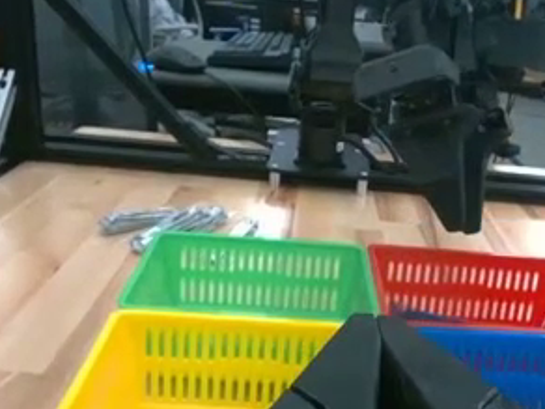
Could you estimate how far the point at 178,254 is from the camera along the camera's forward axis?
0.446 m

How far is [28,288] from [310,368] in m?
0.441

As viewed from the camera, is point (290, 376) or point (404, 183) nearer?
point (290, 376)

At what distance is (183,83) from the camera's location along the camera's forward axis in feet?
3.474

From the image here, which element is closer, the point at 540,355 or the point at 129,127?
the point at 540,355

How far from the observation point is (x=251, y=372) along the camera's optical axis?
34.2 centimetres

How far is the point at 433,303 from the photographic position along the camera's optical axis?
0.447 metres

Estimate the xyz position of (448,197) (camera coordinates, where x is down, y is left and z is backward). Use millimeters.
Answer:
(-5, -112, -375)

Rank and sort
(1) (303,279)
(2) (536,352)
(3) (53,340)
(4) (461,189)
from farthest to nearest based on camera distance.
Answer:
(1) (303,279), (3) (53,340), (4) (461,189), (2) (536,352)

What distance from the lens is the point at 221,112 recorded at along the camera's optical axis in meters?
1.080

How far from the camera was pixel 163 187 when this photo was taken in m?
0.711

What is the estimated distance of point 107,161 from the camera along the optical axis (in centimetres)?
77.6

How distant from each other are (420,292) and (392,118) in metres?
0.147

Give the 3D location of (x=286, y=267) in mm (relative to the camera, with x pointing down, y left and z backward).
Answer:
(47, -11, -446)

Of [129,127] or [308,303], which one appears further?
[129,127]

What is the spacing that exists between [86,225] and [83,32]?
244 mm

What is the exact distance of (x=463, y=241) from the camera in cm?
61.6

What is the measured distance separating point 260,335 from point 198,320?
35 mm

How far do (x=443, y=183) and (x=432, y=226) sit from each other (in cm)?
28.5

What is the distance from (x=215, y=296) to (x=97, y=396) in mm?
158

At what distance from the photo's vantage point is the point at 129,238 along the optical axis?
0.576 m

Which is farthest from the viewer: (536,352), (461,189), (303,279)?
(303,279)

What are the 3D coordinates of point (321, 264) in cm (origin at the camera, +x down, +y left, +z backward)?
(4.4, -3.7, -44.4)
